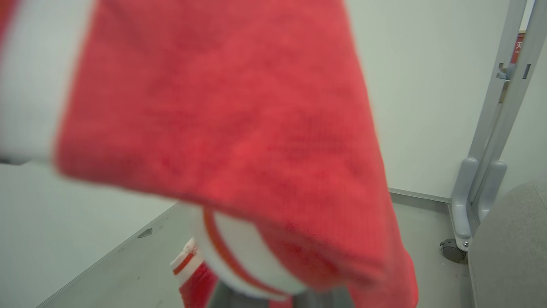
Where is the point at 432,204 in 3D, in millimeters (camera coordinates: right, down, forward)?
(583, 188, 750)

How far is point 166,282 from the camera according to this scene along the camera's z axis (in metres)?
0.631

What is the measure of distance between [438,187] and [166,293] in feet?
3.019

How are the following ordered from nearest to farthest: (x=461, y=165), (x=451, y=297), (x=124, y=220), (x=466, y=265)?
(x=451, y=297) < (x=466, y=265) < (x=461, y=165) < (x=124, y=220)

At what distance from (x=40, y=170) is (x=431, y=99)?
105.8 centimetres

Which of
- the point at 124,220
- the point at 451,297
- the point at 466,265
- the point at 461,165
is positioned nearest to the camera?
the point at 451,297

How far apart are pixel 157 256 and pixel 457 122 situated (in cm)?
105.4

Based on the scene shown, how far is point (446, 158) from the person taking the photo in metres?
0.636

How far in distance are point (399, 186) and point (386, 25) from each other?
1.728 feet

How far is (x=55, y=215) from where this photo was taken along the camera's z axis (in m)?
0.531

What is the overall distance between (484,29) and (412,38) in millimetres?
155

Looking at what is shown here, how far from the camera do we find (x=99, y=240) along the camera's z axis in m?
0.626

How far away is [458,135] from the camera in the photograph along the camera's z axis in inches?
23.46

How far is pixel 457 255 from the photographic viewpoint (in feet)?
1.821

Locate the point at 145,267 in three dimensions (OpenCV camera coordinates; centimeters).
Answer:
(-43.2, 38.8, 69.7)

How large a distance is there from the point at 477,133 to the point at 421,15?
0.360 meters

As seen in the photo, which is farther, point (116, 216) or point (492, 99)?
point (116, 216)

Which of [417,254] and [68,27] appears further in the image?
[417,254]

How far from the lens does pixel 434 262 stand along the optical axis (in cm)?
57.6

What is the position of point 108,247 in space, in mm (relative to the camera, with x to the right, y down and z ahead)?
(-521, 300, 650)

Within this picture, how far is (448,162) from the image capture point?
0.639m

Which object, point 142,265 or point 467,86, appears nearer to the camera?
point 467,86

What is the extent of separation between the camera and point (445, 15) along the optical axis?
1.640ft
